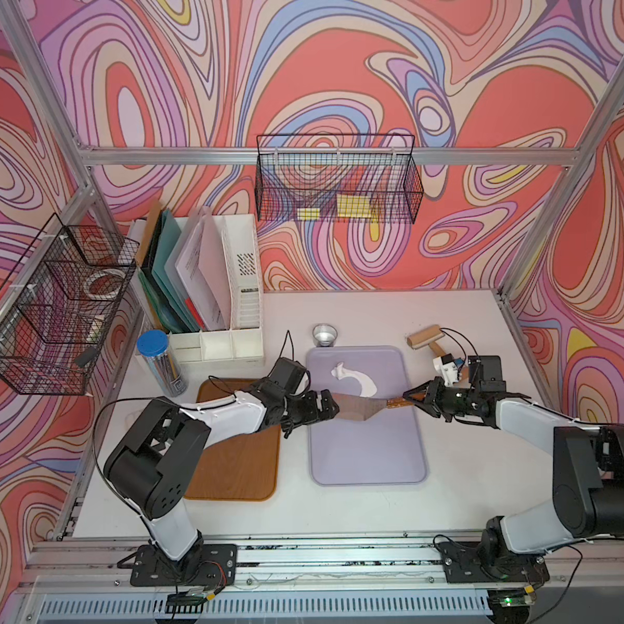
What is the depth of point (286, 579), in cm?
74.2
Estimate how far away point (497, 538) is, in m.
0.668
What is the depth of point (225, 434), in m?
0.583
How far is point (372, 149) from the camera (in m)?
0.915
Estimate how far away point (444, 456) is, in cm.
88.6
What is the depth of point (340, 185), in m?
0.990
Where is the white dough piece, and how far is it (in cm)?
(365, 388), 99.2 cm
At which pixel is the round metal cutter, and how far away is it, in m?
(324, 334), 1.112 m
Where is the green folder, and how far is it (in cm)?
(178, 319), 97.4 cm
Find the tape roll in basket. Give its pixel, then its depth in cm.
(88, 284), 87.8 cm
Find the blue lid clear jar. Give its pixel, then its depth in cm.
(164, 366), 89.3 cm
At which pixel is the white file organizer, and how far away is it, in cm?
(241, 343), 105.4 cm
